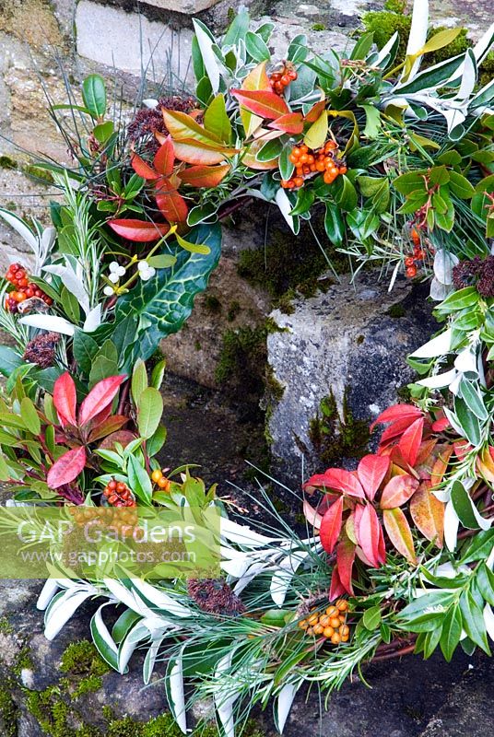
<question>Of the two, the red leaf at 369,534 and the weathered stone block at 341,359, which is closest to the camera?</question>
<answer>the red leaf</answer>
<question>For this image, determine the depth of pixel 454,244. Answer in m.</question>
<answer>~1.023 m</answer>
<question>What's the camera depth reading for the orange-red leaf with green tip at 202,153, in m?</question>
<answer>~1.026 m</answer>
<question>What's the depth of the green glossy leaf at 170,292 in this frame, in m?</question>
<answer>~1.110 m</answer>
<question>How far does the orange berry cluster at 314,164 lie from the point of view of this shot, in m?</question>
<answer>~1.024 m</answer>
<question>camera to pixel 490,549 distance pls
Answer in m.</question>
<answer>~0.954 m</answer>
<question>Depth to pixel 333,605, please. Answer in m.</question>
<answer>~0.995 m</answer>
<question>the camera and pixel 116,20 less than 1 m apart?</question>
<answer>no</answer>
